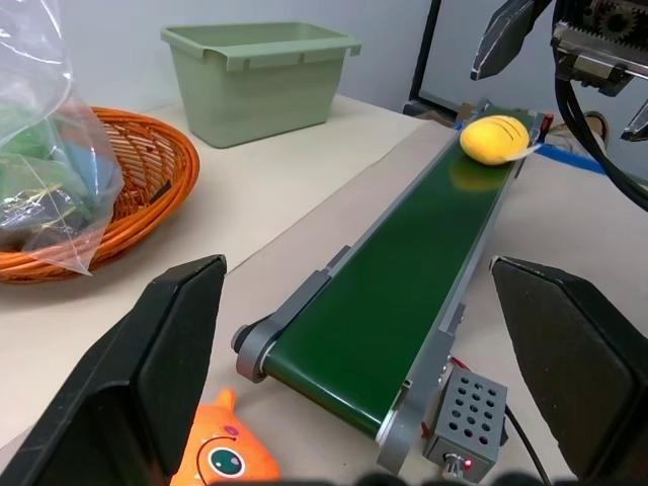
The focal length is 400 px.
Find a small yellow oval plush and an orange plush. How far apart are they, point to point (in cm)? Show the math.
Small yellow oval plush: pixel (496, 141), depth ≈ 45.7 cm
Orange plush: pixel (224, 451), depth ≈ 20.6 cm
Difference in the image plane ≈ 33.9 cm
Depth difference = 45.7 − 20.6 = 25.1 cm
Straight-line distance = √(difference in the image plane² + depth difference²) = √(33.9² + 25.1²) = 42.2 cm
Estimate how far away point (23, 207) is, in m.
0.281
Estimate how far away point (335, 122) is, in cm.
73.1
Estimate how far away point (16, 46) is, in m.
0.283
